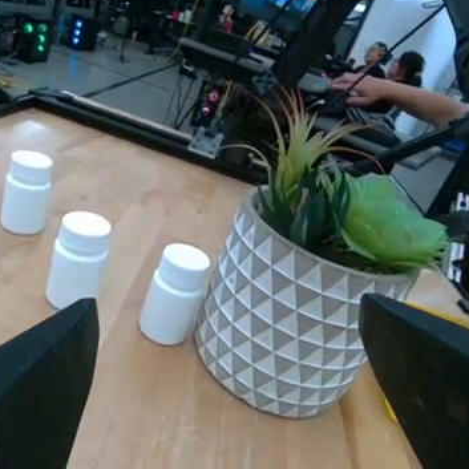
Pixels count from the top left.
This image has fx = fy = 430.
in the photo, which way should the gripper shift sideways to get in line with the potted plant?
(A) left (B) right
(B)

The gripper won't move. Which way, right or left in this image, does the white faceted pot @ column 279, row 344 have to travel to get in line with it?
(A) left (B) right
(A)

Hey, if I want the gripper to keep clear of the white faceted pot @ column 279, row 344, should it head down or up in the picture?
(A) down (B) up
(B)

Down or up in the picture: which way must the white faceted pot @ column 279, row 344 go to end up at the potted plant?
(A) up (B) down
(A)

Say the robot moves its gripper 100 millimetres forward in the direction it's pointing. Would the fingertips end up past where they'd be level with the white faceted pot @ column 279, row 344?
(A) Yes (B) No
(B)

